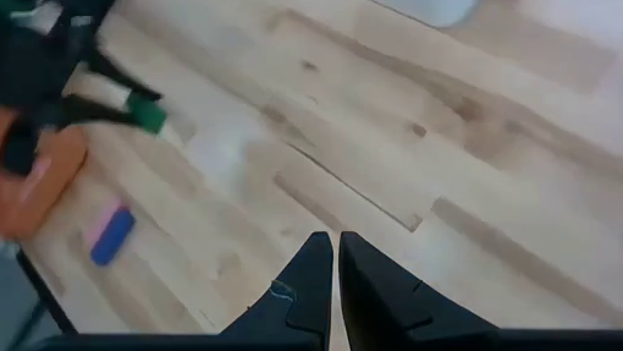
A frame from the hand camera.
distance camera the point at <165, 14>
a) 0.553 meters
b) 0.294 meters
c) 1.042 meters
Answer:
a
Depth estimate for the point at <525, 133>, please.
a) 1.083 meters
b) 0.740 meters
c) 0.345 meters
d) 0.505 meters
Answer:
c
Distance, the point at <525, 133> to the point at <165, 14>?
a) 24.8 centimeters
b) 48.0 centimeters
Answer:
b
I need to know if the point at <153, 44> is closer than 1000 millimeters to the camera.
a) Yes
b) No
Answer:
a
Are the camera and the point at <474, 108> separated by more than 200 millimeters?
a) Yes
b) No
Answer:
a
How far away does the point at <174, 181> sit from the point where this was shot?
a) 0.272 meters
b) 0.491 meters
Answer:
b
